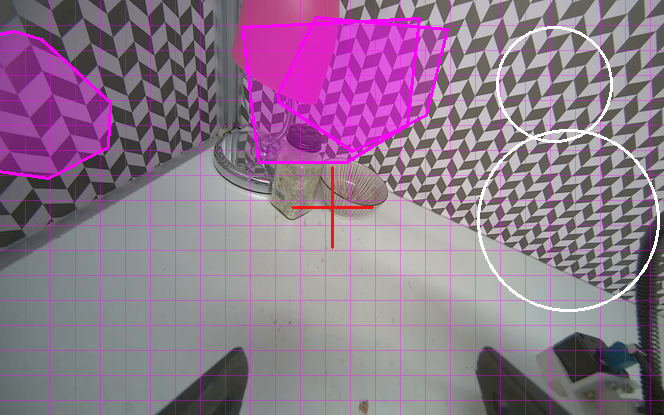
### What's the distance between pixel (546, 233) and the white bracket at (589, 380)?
roughly 47.0 centimetres

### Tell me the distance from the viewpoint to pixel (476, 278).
roughly 41.8 centimetres

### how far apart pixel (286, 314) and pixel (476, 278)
roughly 33.5 centimetres

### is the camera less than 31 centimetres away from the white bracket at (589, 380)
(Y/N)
Y

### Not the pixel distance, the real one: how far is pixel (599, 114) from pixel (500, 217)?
roughly 22.9 centimetres

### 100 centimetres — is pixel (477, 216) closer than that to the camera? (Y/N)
Y

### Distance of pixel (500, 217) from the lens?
roughly 53.8 centimetres

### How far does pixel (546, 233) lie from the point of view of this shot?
roughly 54.6 centimetres

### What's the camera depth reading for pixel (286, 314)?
roughly 24.9 centimetres

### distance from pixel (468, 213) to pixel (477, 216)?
roughly 2.1 centimetres

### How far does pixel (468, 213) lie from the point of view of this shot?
roughly 54.3 centimetres

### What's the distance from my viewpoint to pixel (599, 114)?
roughly 40.2 centimetres

